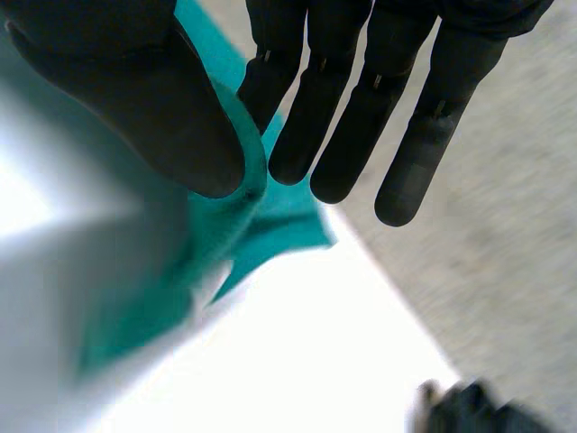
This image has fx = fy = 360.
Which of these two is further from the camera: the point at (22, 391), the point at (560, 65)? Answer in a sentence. The point at (560, 65) is further.
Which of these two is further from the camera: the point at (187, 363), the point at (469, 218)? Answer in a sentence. The point at (469, 218) is further.
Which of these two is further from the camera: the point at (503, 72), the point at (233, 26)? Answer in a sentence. The point at (233, 26) is further.
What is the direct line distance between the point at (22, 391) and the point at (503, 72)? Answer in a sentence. That's roughly 608 mm.
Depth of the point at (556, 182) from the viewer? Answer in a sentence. The point at (556, 182) sits about 495 mm away.
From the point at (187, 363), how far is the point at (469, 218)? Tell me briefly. Roughly 492 mm.
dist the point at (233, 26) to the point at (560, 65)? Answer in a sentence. They're about 494 mm apart.
